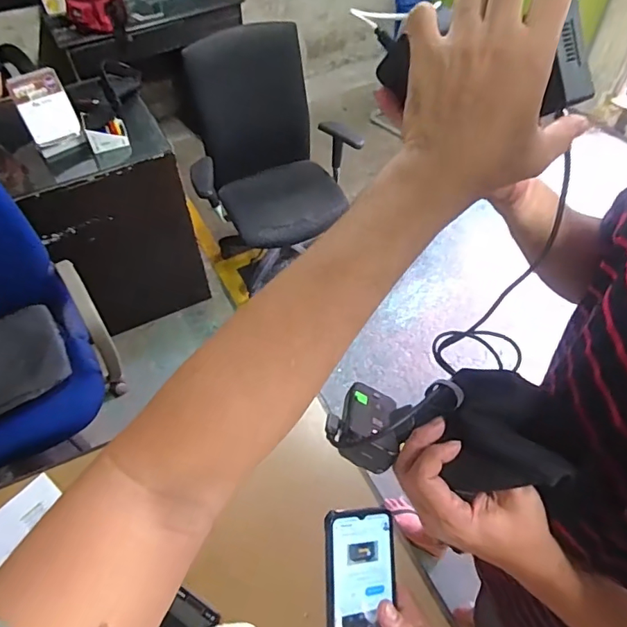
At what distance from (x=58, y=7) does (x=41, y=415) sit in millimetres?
2026

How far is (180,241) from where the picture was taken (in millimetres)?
1833

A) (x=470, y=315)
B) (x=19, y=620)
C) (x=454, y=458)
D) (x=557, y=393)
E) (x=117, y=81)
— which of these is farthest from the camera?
(x=470, y=315)

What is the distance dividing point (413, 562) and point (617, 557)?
446mm

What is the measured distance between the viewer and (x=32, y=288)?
1434 mm

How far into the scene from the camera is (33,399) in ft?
4.511

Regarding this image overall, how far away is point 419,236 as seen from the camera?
0.313 meters

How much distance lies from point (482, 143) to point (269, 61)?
68.47 inches

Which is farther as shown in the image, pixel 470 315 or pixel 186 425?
pixel 470 315

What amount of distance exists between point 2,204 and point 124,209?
39.7 cm

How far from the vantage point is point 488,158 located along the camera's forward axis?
328 mm

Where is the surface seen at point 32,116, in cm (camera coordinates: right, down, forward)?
(-89.9, -62.8, 150.1)

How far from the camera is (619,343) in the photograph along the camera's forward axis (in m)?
0.455

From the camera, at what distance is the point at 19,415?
137.6 centimetres

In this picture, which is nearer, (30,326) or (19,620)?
(19,620)

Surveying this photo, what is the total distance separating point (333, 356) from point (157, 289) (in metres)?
1.662

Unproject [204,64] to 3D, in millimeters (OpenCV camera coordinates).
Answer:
(-386, -868, 1703)

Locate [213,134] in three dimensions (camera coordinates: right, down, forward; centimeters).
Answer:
(-39.4, -68.8, 186.7)

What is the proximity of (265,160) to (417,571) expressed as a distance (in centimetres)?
169.4

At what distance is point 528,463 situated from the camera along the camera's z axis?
0.355 meters

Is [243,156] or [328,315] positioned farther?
[243,156]

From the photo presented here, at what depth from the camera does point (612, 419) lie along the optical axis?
0.448 m

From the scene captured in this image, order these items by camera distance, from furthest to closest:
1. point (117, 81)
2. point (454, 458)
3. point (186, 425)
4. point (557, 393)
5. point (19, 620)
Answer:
point (117, 81) → point (557, 393) → point (454, 458) → point (186, 425) → point (19, 620)
